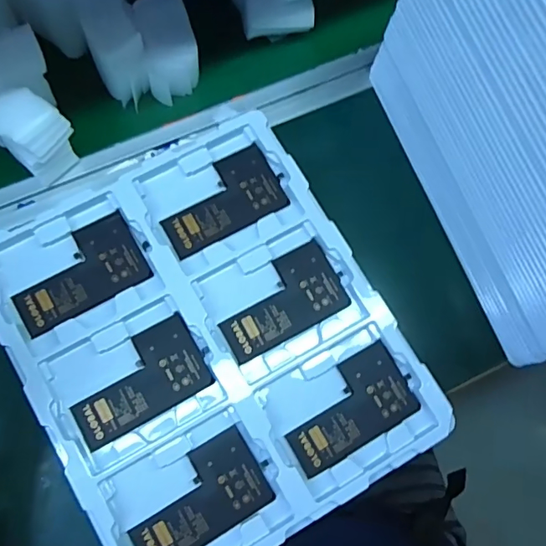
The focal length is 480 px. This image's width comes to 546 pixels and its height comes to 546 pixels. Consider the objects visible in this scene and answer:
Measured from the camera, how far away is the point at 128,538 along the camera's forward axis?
1.104 feet

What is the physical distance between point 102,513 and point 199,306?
17.2cm

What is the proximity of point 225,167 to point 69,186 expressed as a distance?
0.15 metres

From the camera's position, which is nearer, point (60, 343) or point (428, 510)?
point (60, 343)

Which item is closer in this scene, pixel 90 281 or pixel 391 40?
pixel 90 281

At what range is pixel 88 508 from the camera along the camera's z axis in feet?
1.10

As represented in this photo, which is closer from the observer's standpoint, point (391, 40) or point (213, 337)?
point (213, 337)

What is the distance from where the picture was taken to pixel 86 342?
373 mm

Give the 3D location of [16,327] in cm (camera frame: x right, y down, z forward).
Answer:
(-20.2, 4.4, 36.9)

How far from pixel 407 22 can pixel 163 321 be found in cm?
32.8

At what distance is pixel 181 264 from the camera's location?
39.9 cm

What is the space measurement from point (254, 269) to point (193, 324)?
70 mm

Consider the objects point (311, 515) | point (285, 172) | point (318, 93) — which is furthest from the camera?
point (318, 93)

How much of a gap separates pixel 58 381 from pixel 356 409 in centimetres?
23.7

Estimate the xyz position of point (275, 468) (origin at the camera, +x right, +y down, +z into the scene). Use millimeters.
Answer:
(1, 153, 364)

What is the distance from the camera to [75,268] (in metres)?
0.39

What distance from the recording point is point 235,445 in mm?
365

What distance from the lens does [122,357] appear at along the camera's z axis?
1.226 feet

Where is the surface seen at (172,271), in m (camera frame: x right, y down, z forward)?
(-0.083, 0.000, 0.395)

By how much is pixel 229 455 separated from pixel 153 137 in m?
0.31

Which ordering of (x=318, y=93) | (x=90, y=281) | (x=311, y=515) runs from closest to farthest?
(x=311, y=515)
(x=90, y=281)
(x=318, y=93)

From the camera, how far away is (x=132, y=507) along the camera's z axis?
1.133ft

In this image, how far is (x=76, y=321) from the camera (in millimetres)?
378
